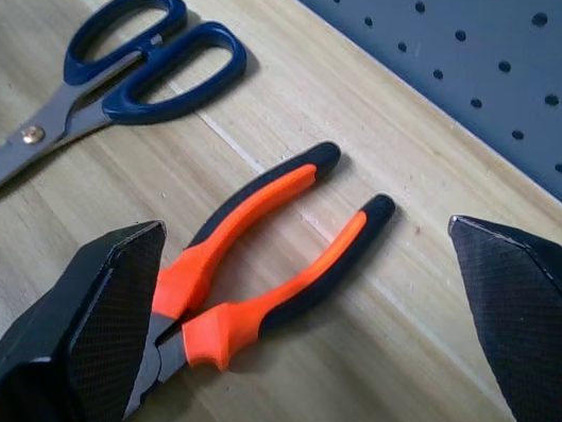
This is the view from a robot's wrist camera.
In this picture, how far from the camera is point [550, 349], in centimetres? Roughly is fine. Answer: It's roughly 7 centimetres from the lens.
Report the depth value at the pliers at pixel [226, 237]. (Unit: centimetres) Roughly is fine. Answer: I'd say 16 centimetres.
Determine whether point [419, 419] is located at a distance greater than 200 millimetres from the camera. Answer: no
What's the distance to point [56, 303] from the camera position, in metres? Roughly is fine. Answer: I'd estimate 0.06 metres.
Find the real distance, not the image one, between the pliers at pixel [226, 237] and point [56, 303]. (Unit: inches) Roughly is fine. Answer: Estimated: 4 inches.
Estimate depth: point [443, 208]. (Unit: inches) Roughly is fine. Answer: Estimated at 8 inches.
